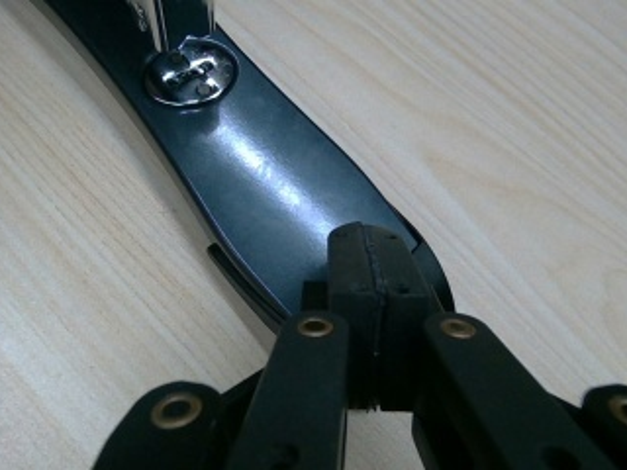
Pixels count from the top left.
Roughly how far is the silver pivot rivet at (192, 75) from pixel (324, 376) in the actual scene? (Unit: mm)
Estimated: 102 millimeters.
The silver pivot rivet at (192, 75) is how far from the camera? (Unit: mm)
Approximately 127 millimeters.
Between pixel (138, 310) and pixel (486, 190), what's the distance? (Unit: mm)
Close to 120 millimeters.
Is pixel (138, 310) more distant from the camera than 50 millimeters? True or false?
True.
